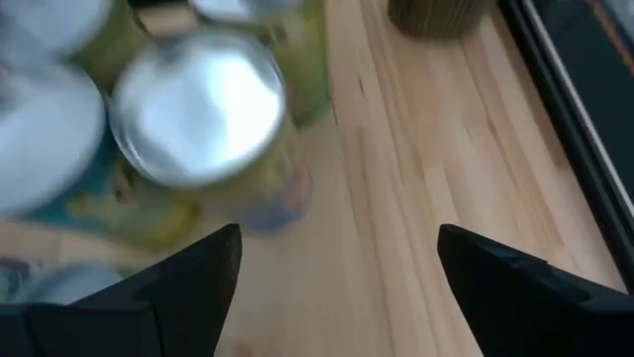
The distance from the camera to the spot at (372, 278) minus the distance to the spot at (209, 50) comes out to 19.0 centimetres.
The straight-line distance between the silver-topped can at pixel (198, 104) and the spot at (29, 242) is 39.6 centimetres.
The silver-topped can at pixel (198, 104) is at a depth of 12.8 centimetres.
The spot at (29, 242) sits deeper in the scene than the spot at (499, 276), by 29.9 centimetres.
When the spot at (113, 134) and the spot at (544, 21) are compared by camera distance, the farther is the spot at (544, 21).
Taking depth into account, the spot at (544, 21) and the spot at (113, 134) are 51.4 centimetres apart.
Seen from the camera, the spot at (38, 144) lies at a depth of 13.2 centimetres.
